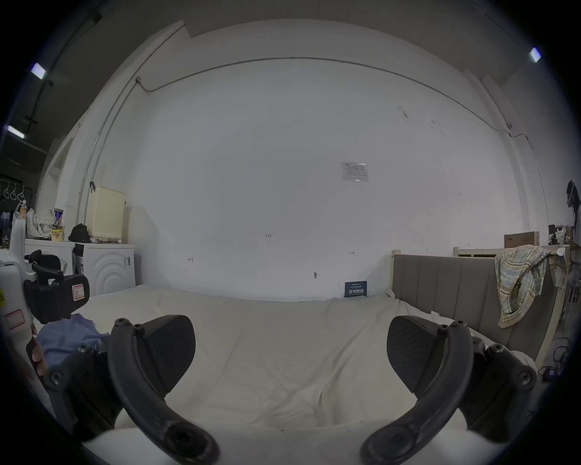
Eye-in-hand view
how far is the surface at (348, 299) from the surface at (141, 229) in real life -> Around 1.92 m.
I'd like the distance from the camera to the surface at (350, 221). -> Somewhere near 1.23 m.
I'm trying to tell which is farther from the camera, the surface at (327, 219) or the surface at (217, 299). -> The surface at (327, 219) sits farther back.
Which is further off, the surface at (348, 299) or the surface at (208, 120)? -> The surface at (208, 120) is farther.
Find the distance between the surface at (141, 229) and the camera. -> The surface at (141, 229) sits about 1.26 m away.
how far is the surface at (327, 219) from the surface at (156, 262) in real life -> The distance is about 1.51 m.
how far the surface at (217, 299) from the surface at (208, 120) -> About 1.61 m, straight-line.
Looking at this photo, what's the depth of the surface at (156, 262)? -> Approximately 1.23 m.
